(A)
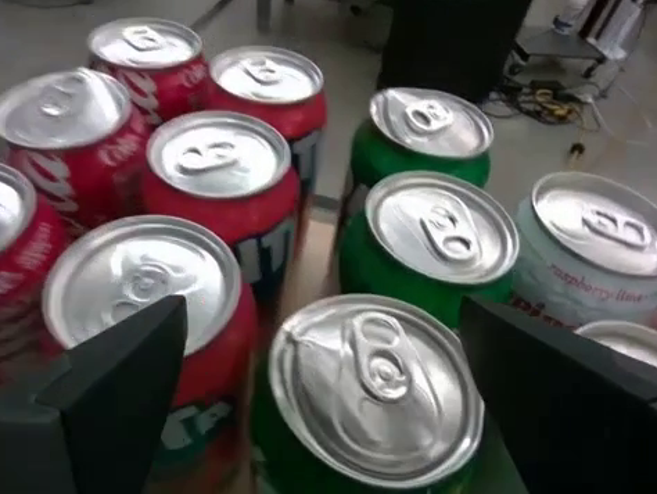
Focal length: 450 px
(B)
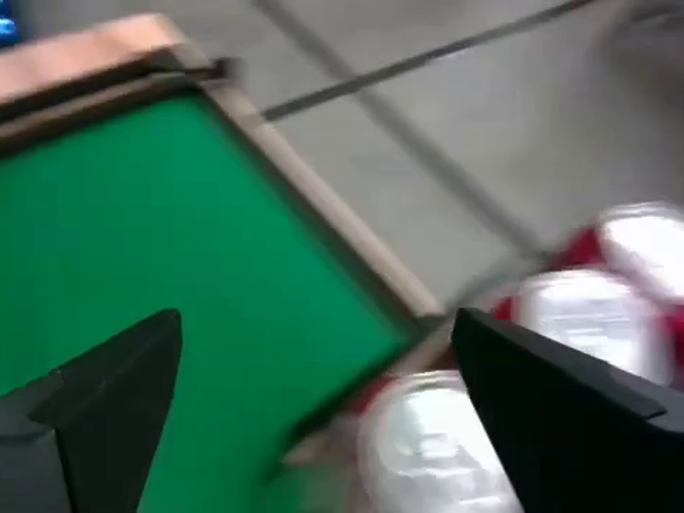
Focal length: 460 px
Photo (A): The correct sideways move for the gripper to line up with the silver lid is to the right.
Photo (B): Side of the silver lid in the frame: right.
